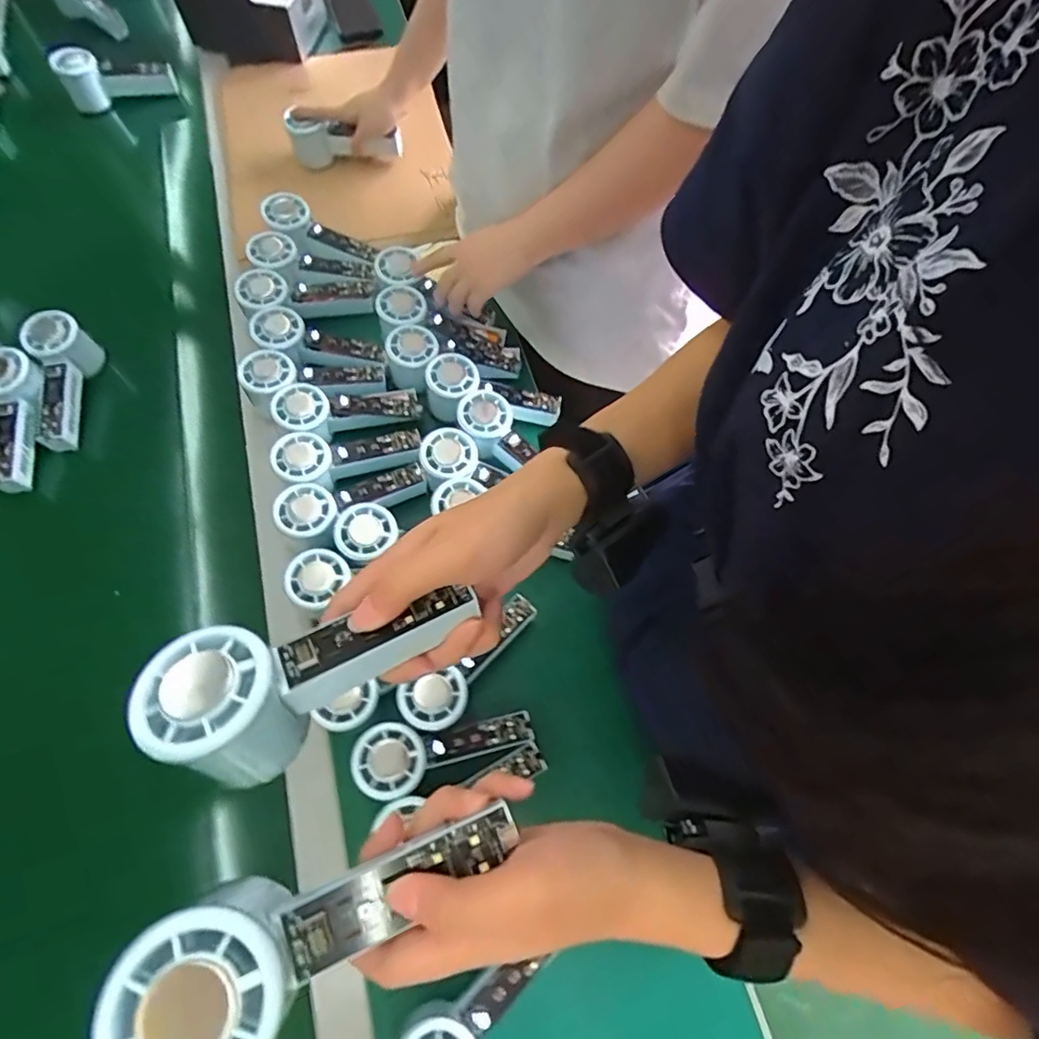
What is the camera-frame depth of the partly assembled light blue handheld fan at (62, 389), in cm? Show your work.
Opposite edges: (47, 310), (75, 451)
True span parallel to the image plane ≈ 16.0 cm
Span in the image = sqrt((75 - 47)^2 + (451 - 310)^2) = 144 px
Focal length ≈ 570 px
Distance from the camera = focal length * true span / span in the image = 570 * 16.0 / 144 = 63.3 cm
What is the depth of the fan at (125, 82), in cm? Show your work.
Opposite edges: (50, 68), (180, 93)
True span parallel to the image plane ≈ 19.5 cm
Span in the image = sqrt((180 - 50)^2 + (93 - 68)^2) = 132 px
Distance from the camera = focal length * true span / span in the image = 570 * 19.5 / 132 = 84.2 cm
